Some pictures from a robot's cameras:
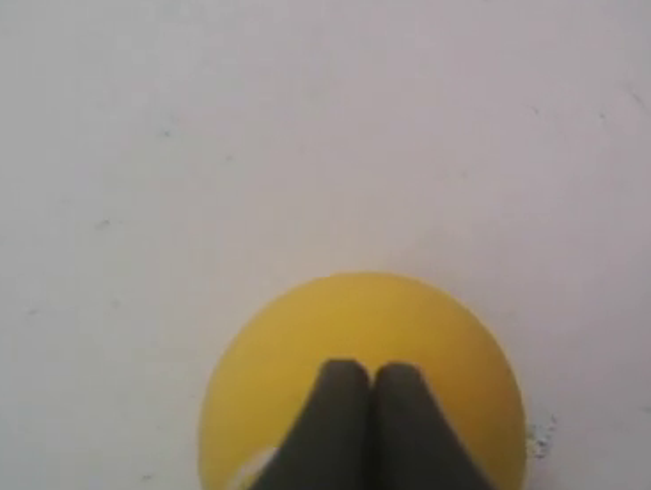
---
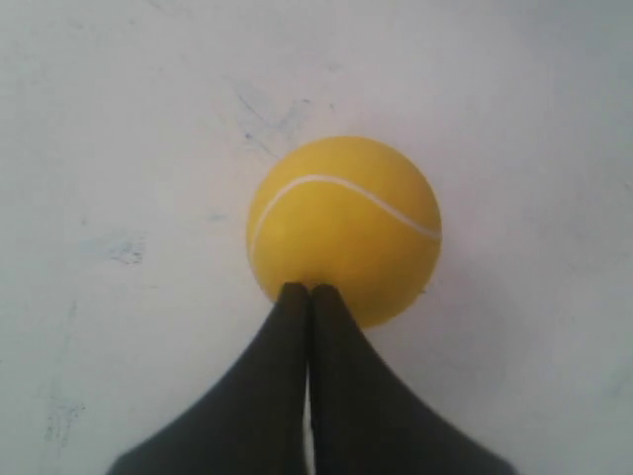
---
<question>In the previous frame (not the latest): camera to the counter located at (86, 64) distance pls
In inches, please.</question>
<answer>That's 8.2 inches.</answer>
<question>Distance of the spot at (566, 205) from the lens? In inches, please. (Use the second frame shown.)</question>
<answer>That's 7.8 inches.</answer>
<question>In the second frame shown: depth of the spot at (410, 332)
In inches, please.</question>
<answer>Roughly 7.6 inches from the viewpoint.</answer>
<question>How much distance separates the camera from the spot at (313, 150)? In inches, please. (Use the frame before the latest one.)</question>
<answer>Roughly 8.2 inches from the viewpoint.</answer>
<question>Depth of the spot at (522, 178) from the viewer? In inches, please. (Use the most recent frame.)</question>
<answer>Its depth is about 7.7 inches.</answer>
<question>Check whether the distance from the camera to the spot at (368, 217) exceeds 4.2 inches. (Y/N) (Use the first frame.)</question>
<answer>Y</answer>
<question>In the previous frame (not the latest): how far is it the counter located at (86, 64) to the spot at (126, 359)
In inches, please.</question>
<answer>Roughly 2.7 inches in a straight line.</answer>
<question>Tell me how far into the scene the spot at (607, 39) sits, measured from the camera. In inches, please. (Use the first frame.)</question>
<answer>Looks like 8.4 inches.</answer>
